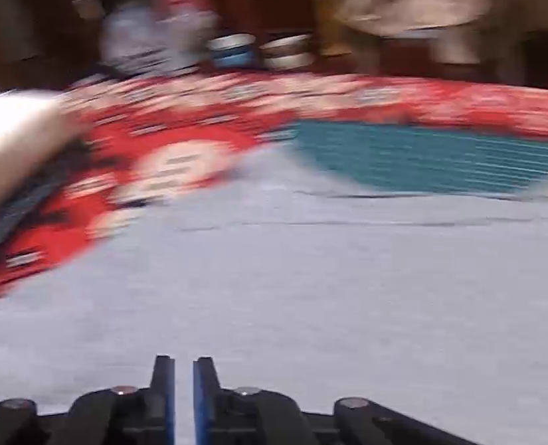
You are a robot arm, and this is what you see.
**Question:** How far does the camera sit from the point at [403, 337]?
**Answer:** 21.2 centimeters

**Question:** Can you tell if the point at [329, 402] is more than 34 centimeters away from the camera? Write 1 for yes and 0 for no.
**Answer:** 0

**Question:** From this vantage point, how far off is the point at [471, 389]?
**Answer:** 18.7 centimeters

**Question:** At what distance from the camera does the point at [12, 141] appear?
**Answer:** 34.2 centimeters

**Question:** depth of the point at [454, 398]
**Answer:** 18.6 centimeters

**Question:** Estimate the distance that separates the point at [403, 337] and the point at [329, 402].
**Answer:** 4.5 centimeters

